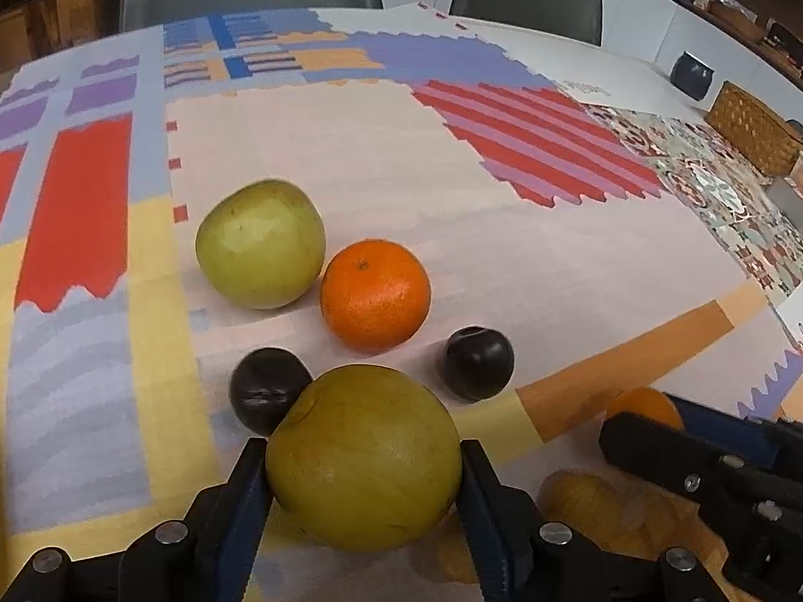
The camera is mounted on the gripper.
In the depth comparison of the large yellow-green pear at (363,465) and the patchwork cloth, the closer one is the large yellow-green pear.
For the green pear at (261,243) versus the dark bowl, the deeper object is the dark bowl.
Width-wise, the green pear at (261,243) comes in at 4.7 centimeters.
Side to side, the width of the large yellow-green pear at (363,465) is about 4.6 centimeters.
